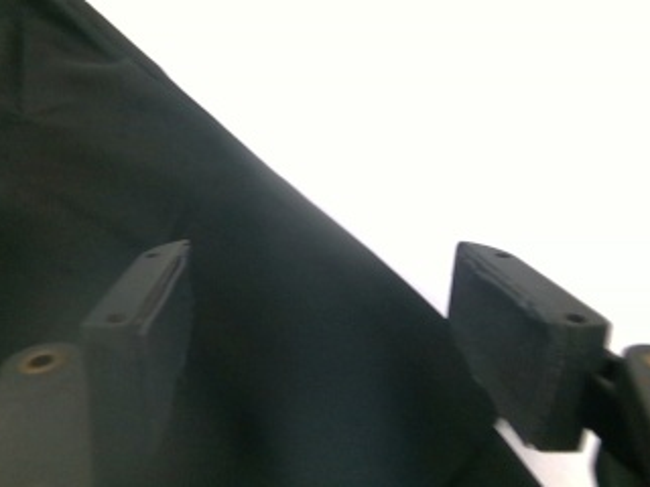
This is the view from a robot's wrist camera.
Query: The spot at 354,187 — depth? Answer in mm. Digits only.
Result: 191
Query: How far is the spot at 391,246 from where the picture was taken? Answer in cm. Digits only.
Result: 17.5
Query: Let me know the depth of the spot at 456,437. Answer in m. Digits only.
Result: 0.118
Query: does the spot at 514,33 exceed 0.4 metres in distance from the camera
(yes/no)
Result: No
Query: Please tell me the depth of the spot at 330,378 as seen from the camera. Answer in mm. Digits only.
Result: 131
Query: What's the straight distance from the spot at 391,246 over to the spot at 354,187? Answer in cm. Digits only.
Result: 3.2
